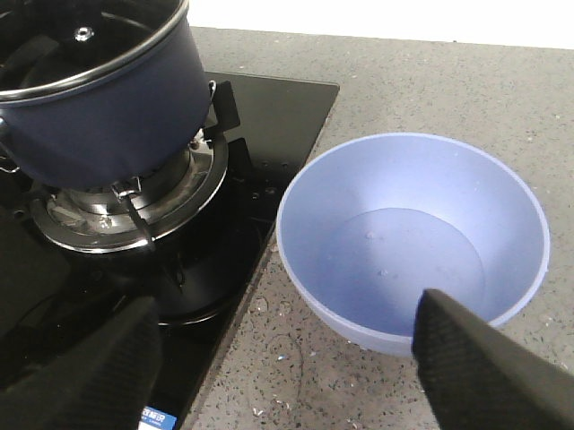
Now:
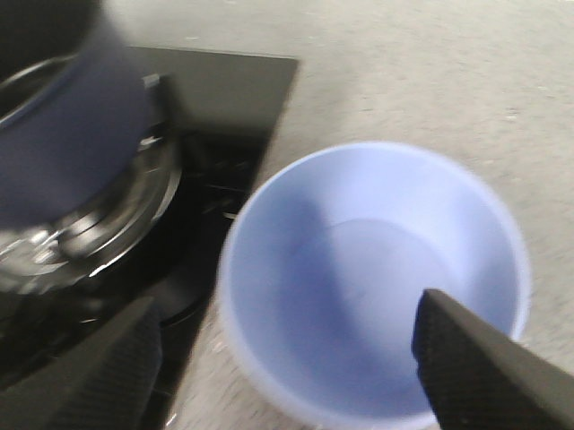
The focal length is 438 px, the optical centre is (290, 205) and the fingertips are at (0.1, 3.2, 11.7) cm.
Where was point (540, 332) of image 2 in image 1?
[561, 313]
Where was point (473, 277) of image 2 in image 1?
[495, 260]
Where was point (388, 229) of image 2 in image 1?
[419, 216]
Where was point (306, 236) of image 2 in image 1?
[343, 218]
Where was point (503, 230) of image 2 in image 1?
[535, 210]
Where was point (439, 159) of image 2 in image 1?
[471, 148]
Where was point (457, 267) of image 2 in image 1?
[482, 250]
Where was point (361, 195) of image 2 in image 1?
[395, 184]
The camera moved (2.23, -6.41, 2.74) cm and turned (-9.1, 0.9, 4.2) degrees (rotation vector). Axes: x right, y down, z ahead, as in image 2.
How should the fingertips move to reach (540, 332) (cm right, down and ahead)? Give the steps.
Match in image 1: (561, 313)
Lens distortion: small
With the camera's turn undone = (561, 313) rotated by (9.1, -0.9, -4.2) degrees = (550, 222)
Parallax in y = 222 - 332 = -110 px
Pixels from centre = 222 - 205 = 17 px
Depth = (focal length * move down - pixels from centre * move ahead) / parallax = (438 * (-6.41) - 17 * 2.74) / (-110) = (-2807.58 - 46.58) / (-110) = -2854.16 / (-110) = 25.9 cm
Right of the camera = (x - centre x) * depth / focal length = (540 - 290) * 25.9 / 438 = 14.8 cm
Down from the camera = (y - centre y) * depth / focal length = (332 - 205) * 25.9 / 438 = 7.5 cm
Offset = (right, down, depth) - fingertips = (14.8, 7.5, 25.9) - (0.1, 3.2, 11.7) = (14.7, 4.3, 14.2) cm
Between the fingers? no
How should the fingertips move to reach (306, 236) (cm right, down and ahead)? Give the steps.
Match in image 1: (343, 218)
Lens distortion: small
With the camera's turn undone = (343, 218) rotated by (9.1, -0.9, -4.2) degrees = (335, 145)
Parallax in y = 145 - 236 = -91 px
Pixels from centre = 145 - 205 = -60 px
Depth = (focal length * move down - pixels from centre * move ahead) / parallax = (438 * (-6.41) - (-60) * 2.74) / (-91) = (-2807.58 - (-164.4)) / (-91) = -2643.18 / (-91) = 29.0 cm
Right of the camera = (x - centre x) * depth / focal length = (306 - 290) * 29.0 / 438 = 1.1 cm
Down from the camera = (y - centre y) * depth / focal length = (236 - 205) * 29.0 / 438 = 2.1 cm
Offset = (right, down, depth) - fingertips = (1.1, 2.1, 29.0) - (0.1, 3.2, 11.7) = (1.0, -1.1, 17.3) cm
Between the fingers? no
